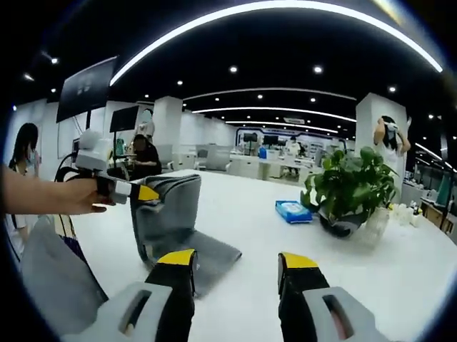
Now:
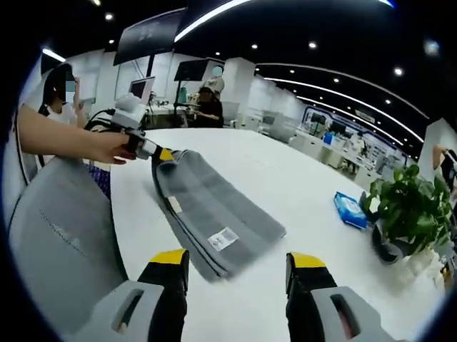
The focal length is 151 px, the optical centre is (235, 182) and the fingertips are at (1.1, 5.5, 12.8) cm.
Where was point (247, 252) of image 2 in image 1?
[208, 276]
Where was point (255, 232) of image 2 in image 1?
[214, 259]
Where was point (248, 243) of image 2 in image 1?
[207, 269]
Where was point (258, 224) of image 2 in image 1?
[217, 252]
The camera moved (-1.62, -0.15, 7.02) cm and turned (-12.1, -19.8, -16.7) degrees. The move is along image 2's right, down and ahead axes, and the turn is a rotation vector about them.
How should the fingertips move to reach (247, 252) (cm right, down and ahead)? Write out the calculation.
Same point in image 1: (208, 276)
Lens distortion: too large to triangulate
Depth ≈ 23.7 cm
Right of the camera ≈ 2.1 cm
Down from the camera ≈ 11.9 cm
Offset = (right, down, depth) - fingertips = (2.1, 11.9, 23.7) - (1.1, 5.5, 12.8) = (1.0, 6.4, 10.9) cm
If I closed now, would that point be between the fingertips? no
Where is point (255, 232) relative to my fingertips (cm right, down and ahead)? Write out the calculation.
Same point in image 1: (214, 259)
Lens distortion: too large to triangulate
Depth ≈ 27.6 cm
Right of the camera ≈ 3.8 cm
Down from the camera ≈ 9.5 cm
Offset = (right, down, depth) - fingertips = (3.8, 9.5, 27.6) - (1.1, 5.5, 12.8) = (2.7, 4.0, 14.8) cm
If I closed now, would that point be between the fingertips? no
